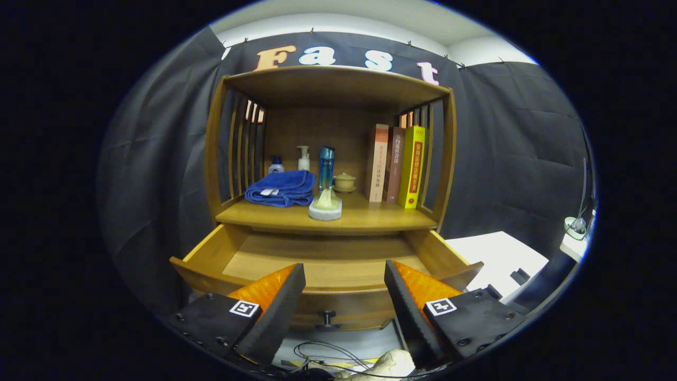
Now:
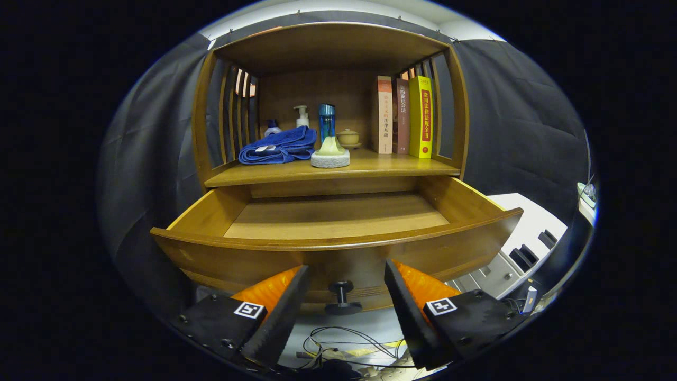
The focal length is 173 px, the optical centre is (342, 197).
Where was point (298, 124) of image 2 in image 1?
[300, 164]
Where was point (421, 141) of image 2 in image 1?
[408, 192]
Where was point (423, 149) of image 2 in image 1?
[409, 200]
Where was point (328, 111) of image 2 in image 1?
[328, 154]
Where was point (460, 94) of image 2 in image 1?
[450, 153]
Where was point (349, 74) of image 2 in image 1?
[352, 116]
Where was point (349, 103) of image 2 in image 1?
[348, 145]
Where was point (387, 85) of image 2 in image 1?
[384, 134]
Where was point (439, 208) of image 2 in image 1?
[418, 253]
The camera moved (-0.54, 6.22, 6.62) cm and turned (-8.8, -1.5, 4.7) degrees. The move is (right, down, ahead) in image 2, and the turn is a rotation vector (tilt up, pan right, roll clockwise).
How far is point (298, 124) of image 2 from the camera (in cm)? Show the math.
In image 1: (300, 164)
Lens distortion: too large to triangulate
Depth by eye ≈ 52.9 cm
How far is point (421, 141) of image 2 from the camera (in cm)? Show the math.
In image 1: (408, 192)
Lens distortion: too large to triangulate
Depth by eye ≈ 39.5 cm
